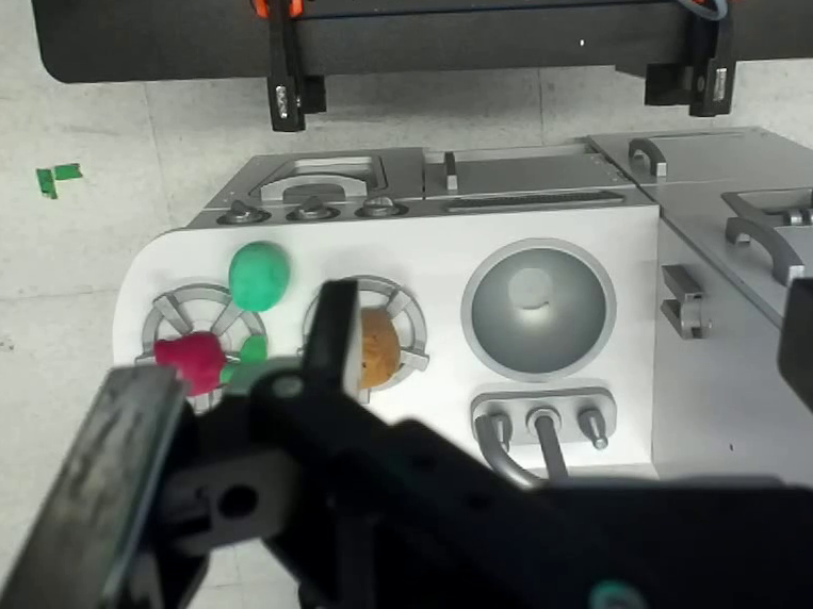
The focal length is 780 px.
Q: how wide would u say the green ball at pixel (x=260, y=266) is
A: 5.9 centimetres
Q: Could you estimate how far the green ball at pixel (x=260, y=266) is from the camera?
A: 76.4 centimetres
